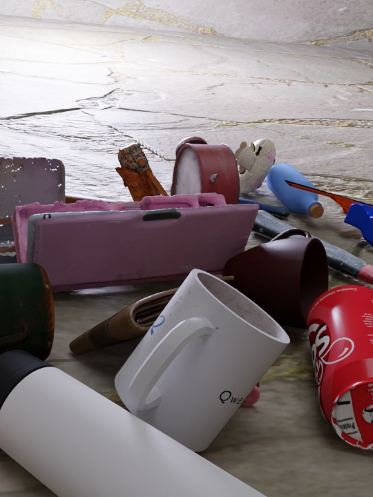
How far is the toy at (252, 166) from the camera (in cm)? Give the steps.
Opposite edges: (245, 141), (245, 194)
True span ≈ 7.7 cm
Span in the image = 194 − 141 = 53 px
Focal length ≈ 630 px
Depth = focal length × true span ÷ span in the image = 630 × 7.7 ÷ 53 = 91.5 cm
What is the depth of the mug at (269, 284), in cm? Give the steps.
Opposite edges: (226, 261), (306, 325)
True span ≈ 10.1 cm
Span in the image = √((306 − 226)² + (325 − 261)²) = 102 px
Depth = focal length × true span ÷ span in the image = 630 × 10.1 ÷ 102 = 62.4 cm
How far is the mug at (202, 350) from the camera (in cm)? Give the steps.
Opposite edges: (246, 295), (149, 424)
True span ≈ 11.0 cm
Span in the image = √((246 − 149)² + (424 − 295)²) = 161 px
Depth = focal length × true span ÷ span in the image = 630 × 11.0 ÷ 161 = 43.0 cm
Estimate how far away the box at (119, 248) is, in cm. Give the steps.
Opposite edges: (15, 247), (250, 233)
True span ≈ 23.2 cm
Span in the image = √((250 − 15)² + (247 − 233)²) = 235 px
Depth = focal length × true span ÷ span in the image = 630 × 23.2 ÷ 235 = 62.2 cm
